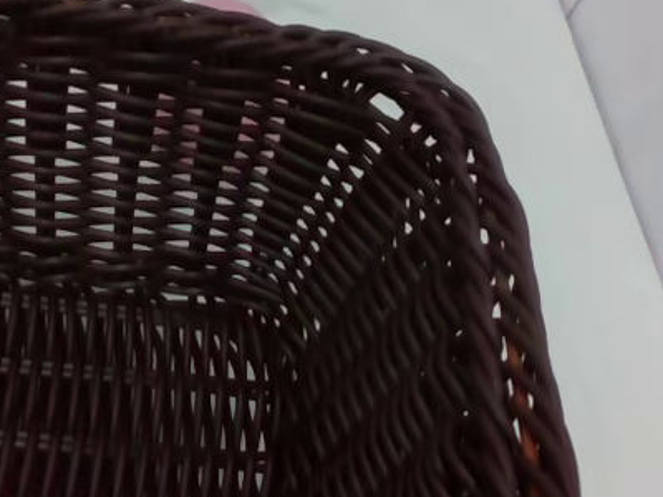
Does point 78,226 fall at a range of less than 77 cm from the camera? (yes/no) yes
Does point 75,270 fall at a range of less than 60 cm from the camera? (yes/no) yes
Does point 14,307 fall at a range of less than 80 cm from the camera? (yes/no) yes
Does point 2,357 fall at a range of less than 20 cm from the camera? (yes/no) no
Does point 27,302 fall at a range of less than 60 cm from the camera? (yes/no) yes
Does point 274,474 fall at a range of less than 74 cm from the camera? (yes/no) yes
